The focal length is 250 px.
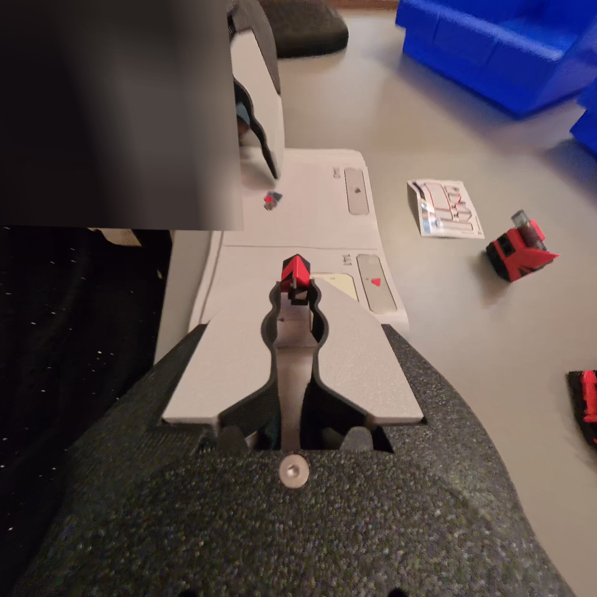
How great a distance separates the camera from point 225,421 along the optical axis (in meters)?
0.064

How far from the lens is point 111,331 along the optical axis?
193mm

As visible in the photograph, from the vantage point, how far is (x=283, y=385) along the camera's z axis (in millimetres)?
147

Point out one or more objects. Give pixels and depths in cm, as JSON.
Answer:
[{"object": "booklet", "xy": [291, 232], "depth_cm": 19.6}]

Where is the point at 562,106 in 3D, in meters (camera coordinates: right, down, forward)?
(0.312, -0.227, 0.296)

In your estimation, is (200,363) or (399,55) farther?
(399,55)

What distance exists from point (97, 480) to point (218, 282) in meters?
0.132

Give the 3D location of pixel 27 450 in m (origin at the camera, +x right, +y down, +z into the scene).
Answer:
(-0.160, 0.090, 0.148)

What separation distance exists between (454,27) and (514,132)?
0.127 metres

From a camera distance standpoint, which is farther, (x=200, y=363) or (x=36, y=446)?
(x=36, y=446)

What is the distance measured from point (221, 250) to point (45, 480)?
17.4cm

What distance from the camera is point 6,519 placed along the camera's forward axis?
0.450ft

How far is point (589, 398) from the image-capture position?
143mm

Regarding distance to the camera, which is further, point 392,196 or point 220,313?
point 392,196

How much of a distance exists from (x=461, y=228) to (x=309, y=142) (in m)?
0.163

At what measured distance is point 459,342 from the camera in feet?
0.537

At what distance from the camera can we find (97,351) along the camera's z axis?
182 mm

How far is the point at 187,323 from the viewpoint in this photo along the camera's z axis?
0.529 ft
